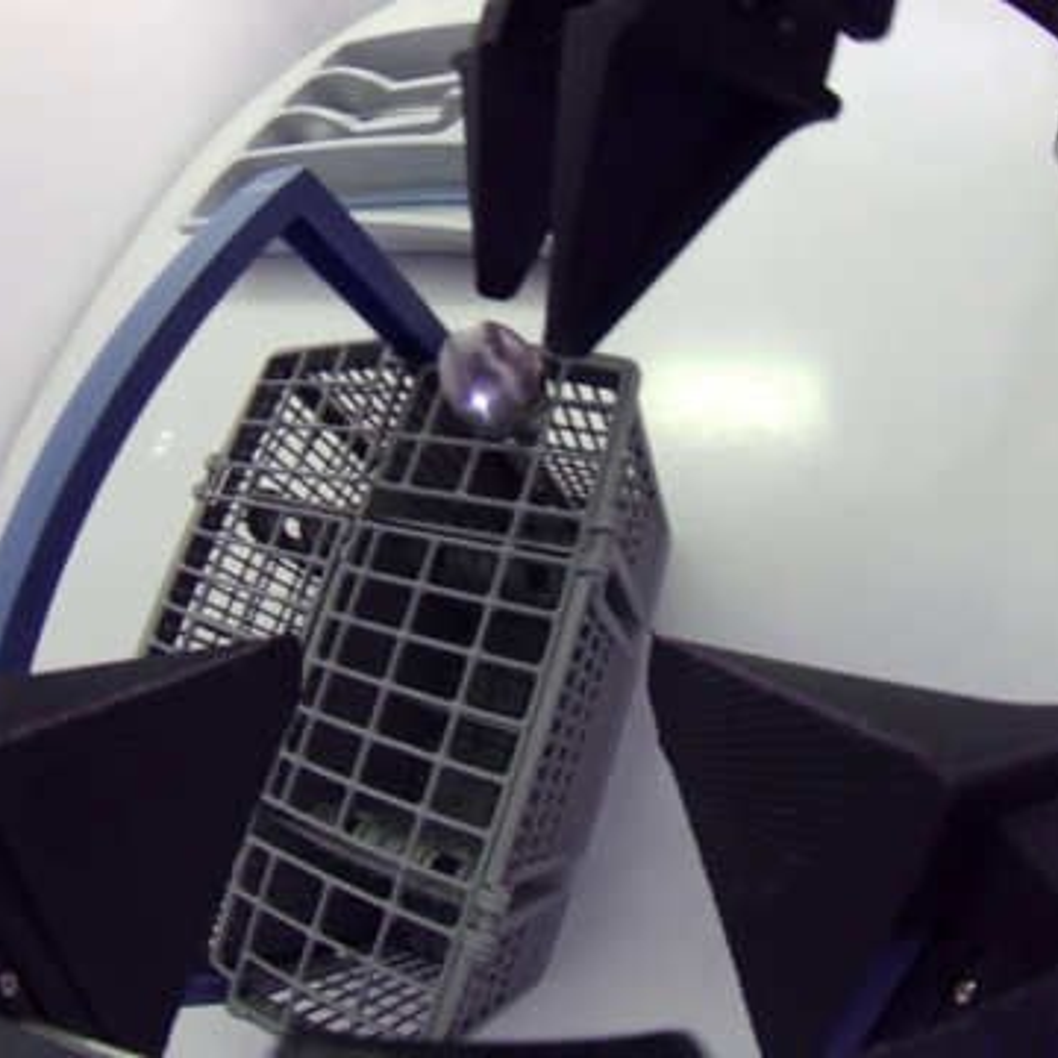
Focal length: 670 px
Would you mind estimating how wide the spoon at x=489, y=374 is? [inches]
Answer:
1.2 inches
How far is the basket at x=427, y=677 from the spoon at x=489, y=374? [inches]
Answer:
3.4 inches
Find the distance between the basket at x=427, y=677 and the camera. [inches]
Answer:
7.1 inches
